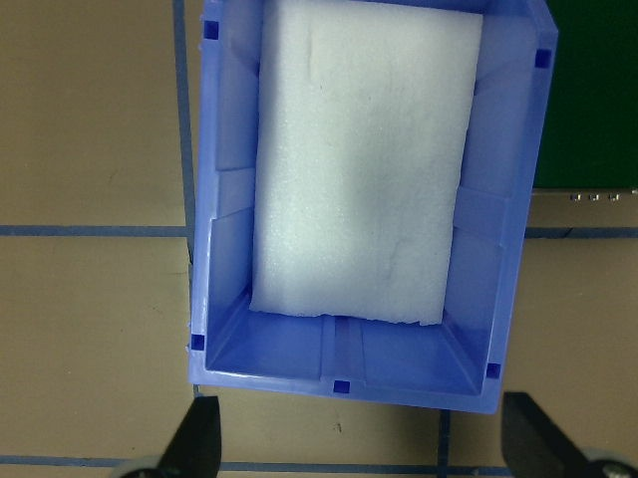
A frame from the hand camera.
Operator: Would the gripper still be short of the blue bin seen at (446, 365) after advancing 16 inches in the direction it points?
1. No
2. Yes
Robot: 1
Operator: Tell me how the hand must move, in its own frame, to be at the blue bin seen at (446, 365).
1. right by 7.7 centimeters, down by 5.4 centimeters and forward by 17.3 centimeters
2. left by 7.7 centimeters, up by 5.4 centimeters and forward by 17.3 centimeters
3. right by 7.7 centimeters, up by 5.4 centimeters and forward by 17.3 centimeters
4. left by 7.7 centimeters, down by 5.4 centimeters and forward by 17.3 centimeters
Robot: 1
